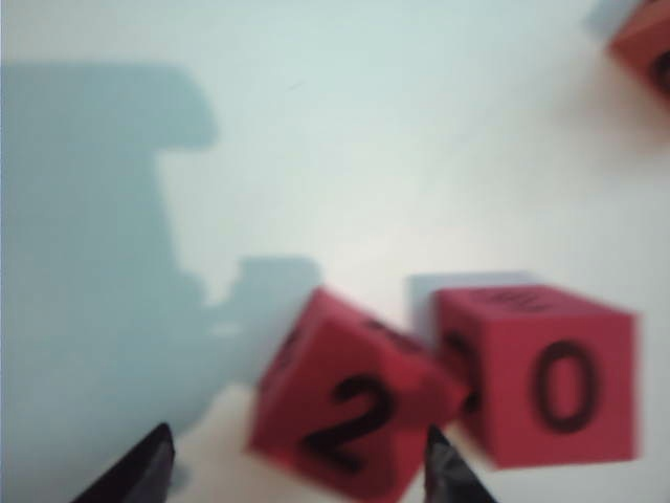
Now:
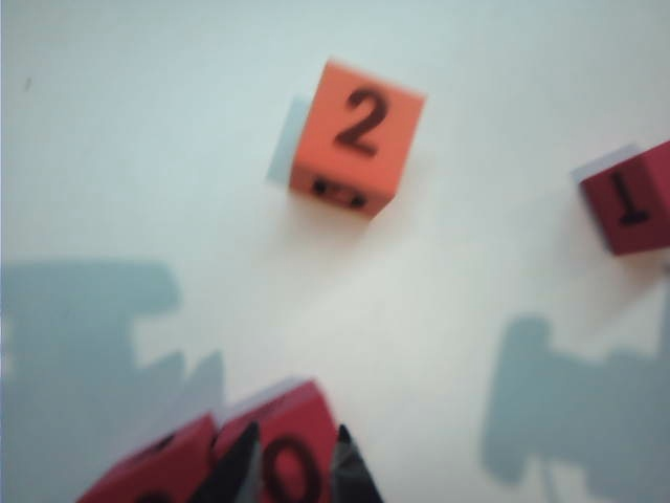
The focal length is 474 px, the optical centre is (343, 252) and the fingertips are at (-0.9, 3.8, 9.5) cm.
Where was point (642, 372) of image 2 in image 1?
out of view
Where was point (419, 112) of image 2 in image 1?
out of view
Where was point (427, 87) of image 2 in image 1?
out of view
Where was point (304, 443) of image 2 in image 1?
[593, 357]
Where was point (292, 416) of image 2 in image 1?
[581, 323]
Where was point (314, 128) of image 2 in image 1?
out of view
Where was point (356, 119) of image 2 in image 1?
out of view
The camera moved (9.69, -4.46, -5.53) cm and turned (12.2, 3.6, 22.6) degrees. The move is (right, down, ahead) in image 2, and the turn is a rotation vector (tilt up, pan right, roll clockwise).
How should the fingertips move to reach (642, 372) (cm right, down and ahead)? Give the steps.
Same point in image 1: out of view, so can't triangulate
Depth by eye ≈ 28.4 cm
Right of the camera ≈ 17.7 cm
Down from the camera ≈ 7.1 cm
Offset = (right, down, depth) - fingertips = (17.7, 7.1, 28.4) - (-0.9, 3.8, 9.5) = (18.6, 3.3, 18.9) cm
Between the fingers? no
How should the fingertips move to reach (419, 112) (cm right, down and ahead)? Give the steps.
Same point in image 1: out of view, so can't triangulate
Depth by eye ≈ 22.9 cm
Right of the camera = (x - centre x) * depth / focal length = (419 - 343) * 22.9 / 474 = 3.7 cm
Down from the camera = (y - centre y) * depth / focal length = (112 - 252) * 22.9 / 474 = -6.8 cm
Offset = (right, down, depth) - fingertips = (3.7, -6.8, 22.9) - (-0.9, 3.8, 9.5) = (4.6, -10.6, 13.4) cm
Between the fingers? no
